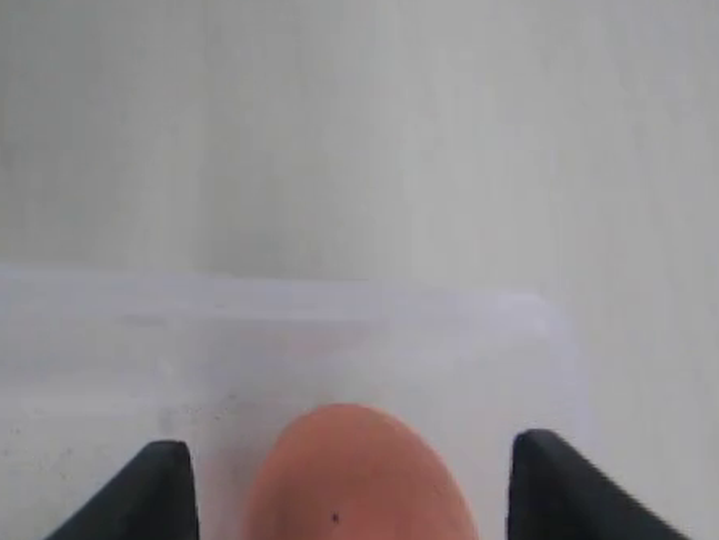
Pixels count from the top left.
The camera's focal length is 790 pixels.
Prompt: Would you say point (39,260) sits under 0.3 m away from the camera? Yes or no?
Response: yes

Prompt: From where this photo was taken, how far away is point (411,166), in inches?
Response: 9.0

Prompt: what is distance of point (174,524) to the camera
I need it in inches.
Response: 4.1

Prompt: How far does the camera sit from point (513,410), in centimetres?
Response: 22.0

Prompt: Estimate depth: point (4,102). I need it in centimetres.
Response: 16.2

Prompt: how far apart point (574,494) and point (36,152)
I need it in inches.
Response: 4.9

